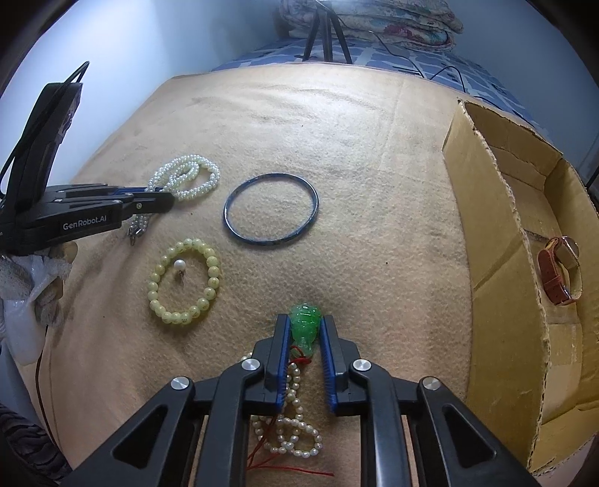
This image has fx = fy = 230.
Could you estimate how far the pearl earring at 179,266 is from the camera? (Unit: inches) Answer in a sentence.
Seen from the camera, the pearl earring at 179,266 lies at a depth of 5.7 inches.
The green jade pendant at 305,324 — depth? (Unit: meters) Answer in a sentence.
The green jade pendant at 305,324 is at a depth of 0.120 meters.
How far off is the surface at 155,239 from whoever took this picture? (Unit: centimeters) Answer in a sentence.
The surface at 155,239 appears at a camera distance of 16.5 centimeters.
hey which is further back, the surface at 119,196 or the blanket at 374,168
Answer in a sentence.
Looking at the surface at 119,196 and the blanket at 374,168, the one further back is the blanket at 374,168.
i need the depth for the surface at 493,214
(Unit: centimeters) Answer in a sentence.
The surface at 493,214 lies at roughly 9.2 centimeters from the camera.
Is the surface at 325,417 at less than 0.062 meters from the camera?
no
